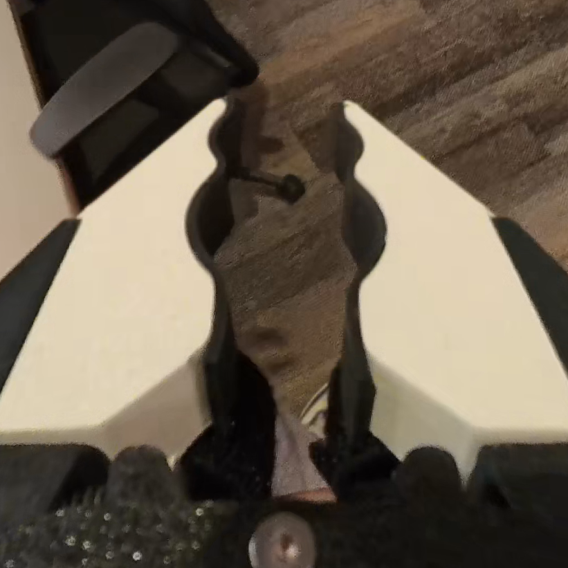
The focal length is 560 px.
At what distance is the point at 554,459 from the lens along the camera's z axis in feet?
0.214

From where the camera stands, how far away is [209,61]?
40.26 inches

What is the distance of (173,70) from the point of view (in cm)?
100.7

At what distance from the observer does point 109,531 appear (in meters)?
0.057
